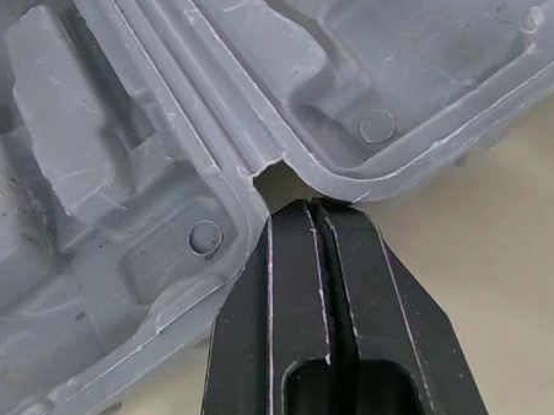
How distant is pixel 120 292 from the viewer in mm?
109

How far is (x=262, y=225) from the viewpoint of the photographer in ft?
0.292

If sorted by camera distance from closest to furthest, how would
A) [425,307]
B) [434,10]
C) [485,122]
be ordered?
[425,307] → [485,122] → [434,10]

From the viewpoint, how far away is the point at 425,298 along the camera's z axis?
0.067m

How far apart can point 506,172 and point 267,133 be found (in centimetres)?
4.9

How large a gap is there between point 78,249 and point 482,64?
0.100 metres

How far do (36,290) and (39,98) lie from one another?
0.048 m

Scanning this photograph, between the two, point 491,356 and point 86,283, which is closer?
point 491,356

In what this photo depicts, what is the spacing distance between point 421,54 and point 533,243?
46 millimetres

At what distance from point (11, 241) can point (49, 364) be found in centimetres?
3.0

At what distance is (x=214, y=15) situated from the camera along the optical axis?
0.107 meters

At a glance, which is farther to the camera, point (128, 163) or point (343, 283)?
point (128, 163)

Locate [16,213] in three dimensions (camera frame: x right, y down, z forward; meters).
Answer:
(-0.063, 0.001, 0.114)

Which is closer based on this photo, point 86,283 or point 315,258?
point 315,258

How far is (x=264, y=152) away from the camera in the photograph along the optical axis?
9.2cm

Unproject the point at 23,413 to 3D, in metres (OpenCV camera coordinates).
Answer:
(-0.051, 0.042, 0.097)

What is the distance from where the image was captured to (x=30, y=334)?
0.115 meters

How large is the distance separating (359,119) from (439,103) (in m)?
0.017

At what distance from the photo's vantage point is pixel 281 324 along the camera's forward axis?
6.2 centimetres

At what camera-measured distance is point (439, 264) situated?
0.316 ft

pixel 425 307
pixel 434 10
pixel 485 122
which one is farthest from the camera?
pixel 434 10

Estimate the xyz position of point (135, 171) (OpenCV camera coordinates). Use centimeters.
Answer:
(-3.3, -0.8, 11.0)

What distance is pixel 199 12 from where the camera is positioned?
10.6 cm
